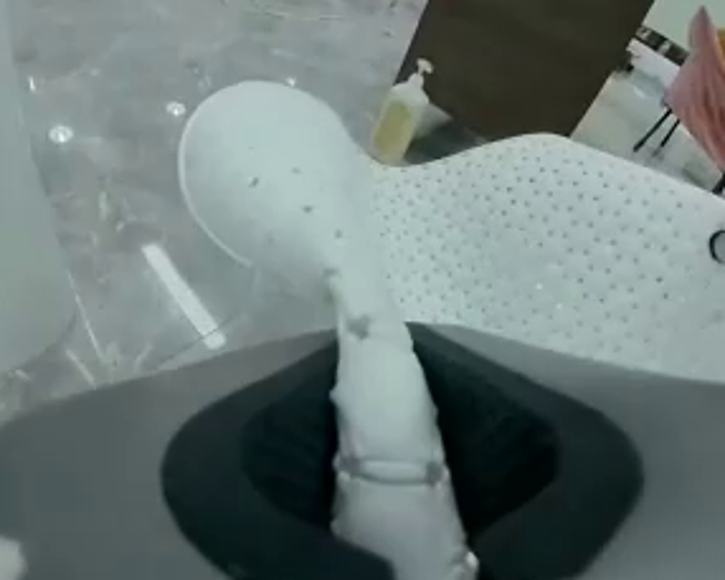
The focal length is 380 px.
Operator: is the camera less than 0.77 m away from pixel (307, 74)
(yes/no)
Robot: No.
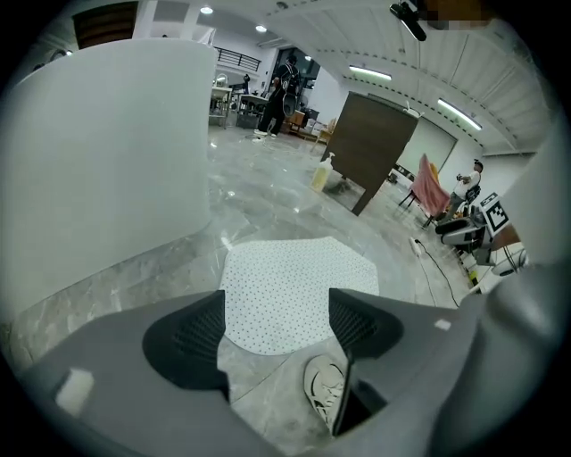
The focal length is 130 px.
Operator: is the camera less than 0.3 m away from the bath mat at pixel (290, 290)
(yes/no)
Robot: No.
